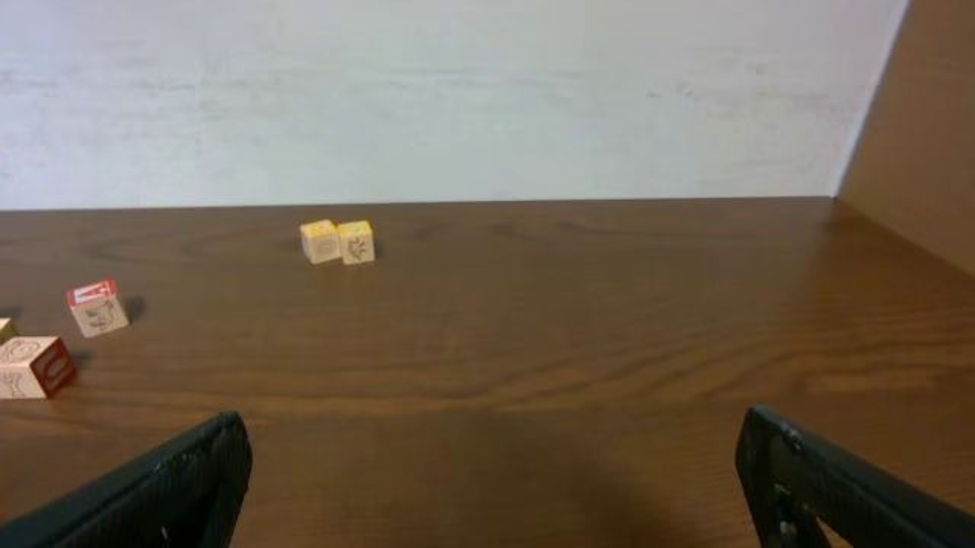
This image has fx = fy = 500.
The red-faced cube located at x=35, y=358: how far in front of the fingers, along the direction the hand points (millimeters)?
186
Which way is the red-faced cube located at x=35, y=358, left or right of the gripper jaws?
left
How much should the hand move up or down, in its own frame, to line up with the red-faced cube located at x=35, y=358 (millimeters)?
108 down
